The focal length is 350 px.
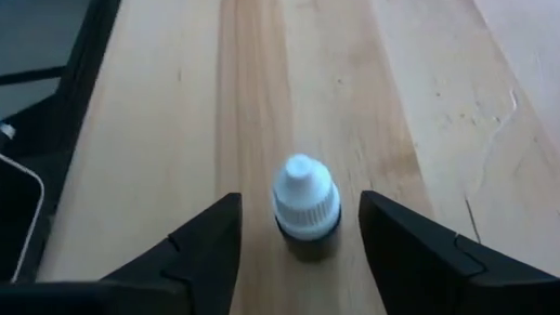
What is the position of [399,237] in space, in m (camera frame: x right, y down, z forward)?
(0.027, 0.018, 0.081)

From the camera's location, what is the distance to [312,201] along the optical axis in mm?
80

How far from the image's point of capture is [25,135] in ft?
0.49

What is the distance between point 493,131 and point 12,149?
0.18 m

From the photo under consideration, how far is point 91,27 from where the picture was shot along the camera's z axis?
7.59 inches

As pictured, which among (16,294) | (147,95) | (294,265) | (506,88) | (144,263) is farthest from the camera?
(147,95)

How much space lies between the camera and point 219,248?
0.08 metres

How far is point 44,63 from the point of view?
7.07 inches

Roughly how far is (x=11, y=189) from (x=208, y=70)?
0.294 feet

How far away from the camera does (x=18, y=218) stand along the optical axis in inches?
4.59

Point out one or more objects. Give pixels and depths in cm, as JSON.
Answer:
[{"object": "white cap", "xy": [308, 212], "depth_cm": 8.2}]

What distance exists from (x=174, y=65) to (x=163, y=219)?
0.08 metres

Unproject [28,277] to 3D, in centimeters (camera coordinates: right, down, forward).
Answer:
(-8.6, 4.1, 11.9)

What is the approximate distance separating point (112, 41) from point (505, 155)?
0.618 ft

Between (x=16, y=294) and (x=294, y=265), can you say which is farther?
(x=294, y=265)

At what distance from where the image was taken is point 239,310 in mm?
108

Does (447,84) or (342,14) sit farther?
(342,14)

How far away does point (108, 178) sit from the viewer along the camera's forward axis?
0.458 ft
